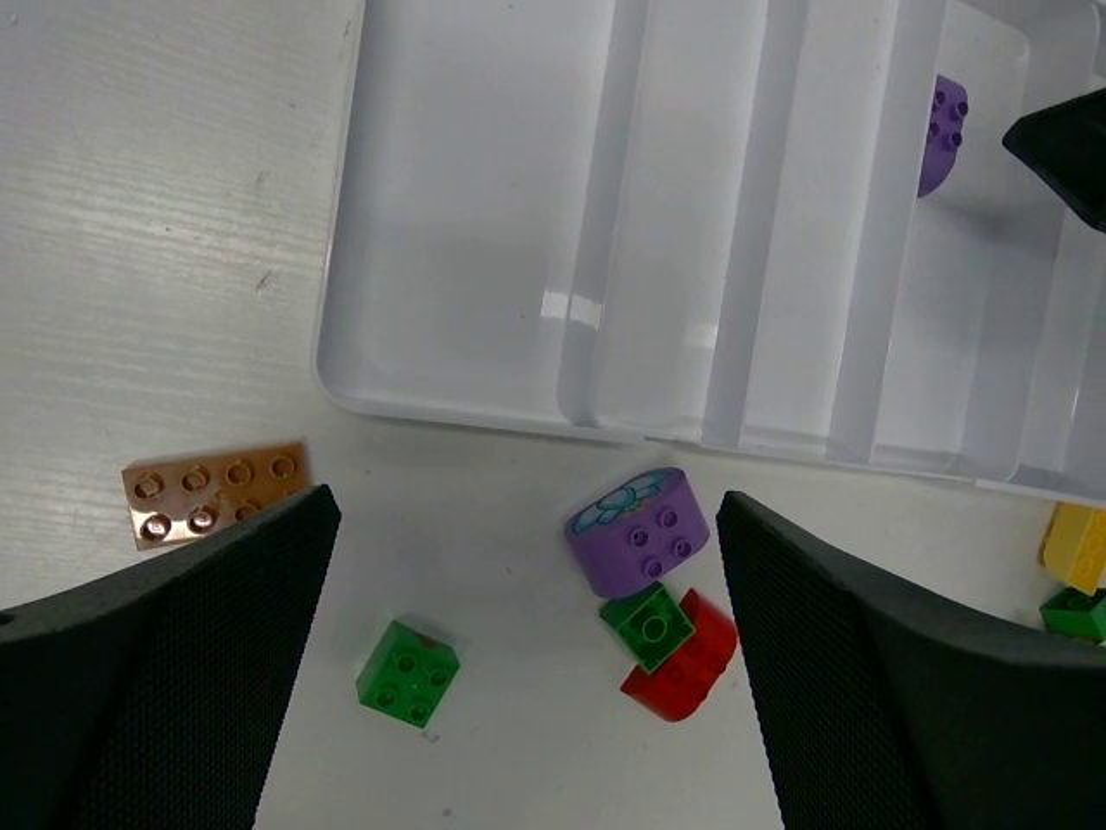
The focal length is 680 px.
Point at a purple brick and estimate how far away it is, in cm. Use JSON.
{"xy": [647, 526], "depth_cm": 29.2}
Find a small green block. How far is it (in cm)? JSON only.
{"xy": [405, 678], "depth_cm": 28.2}
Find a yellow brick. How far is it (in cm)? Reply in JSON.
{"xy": [1074, 549], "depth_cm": 42.2}
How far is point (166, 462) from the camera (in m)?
0.259
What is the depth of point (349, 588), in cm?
28.8
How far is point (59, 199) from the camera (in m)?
0.239
